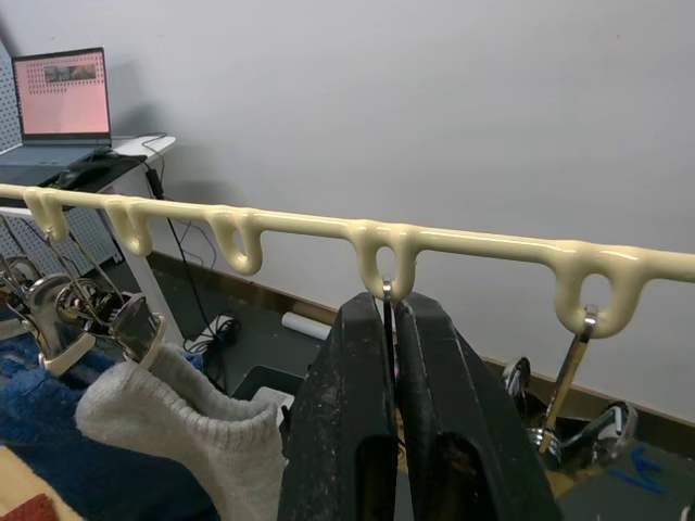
please estimate depth for the metal clip at pixel <388, 299>
9.2 cm.
From the camera's point of view, is pixel <104, 58> or pixel <417, 389> farther away?
Pixel <104, 58>.
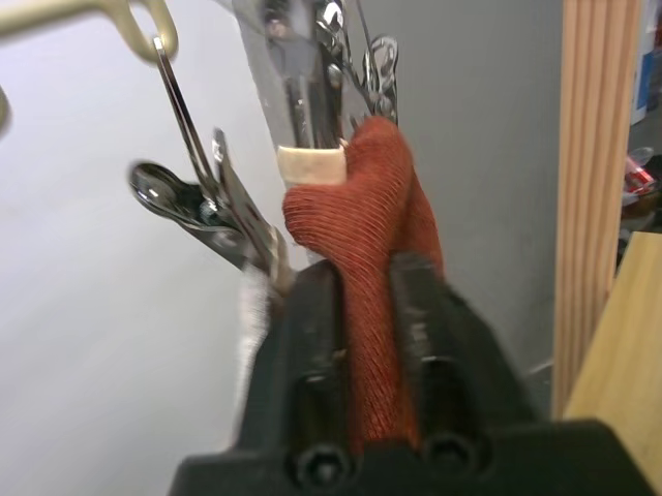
please estimate depth for the rust-red sock at pixel <371, 269>
8.7 cm.
From the camera's point of view, is pixel <344, 205> or pixel <289, 396> farther away?
Pixel <344, 205>.
